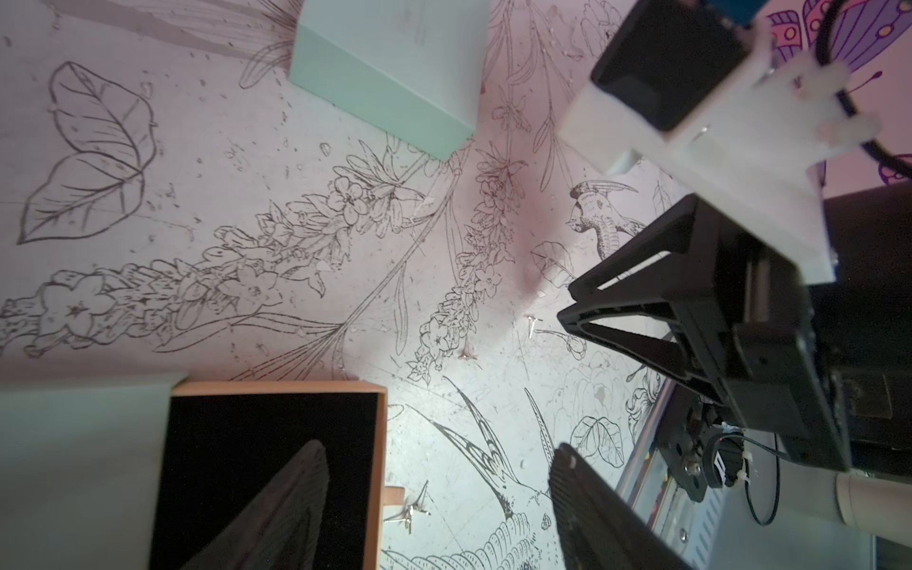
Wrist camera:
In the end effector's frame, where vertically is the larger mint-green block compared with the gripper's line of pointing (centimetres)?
up by 10.7
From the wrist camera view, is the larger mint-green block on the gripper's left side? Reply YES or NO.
YES
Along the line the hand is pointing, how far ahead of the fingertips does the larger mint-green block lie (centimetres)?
11.4
